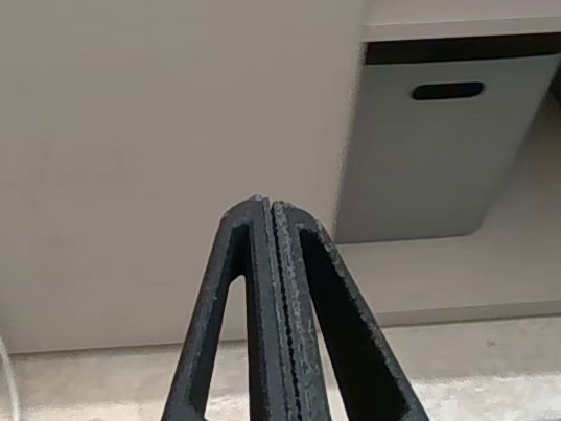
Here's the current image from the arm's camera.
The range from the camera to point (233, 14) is 51.4 centimeters.
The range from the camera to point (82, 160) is 59.0 centimeters.
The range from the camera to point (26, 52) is 50.6 centimeters.
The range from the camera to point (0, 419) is 76.4 centimeters.
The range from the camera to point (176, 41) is 52.1 centimeters.
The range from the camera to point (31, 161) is 58.1 centimeters.
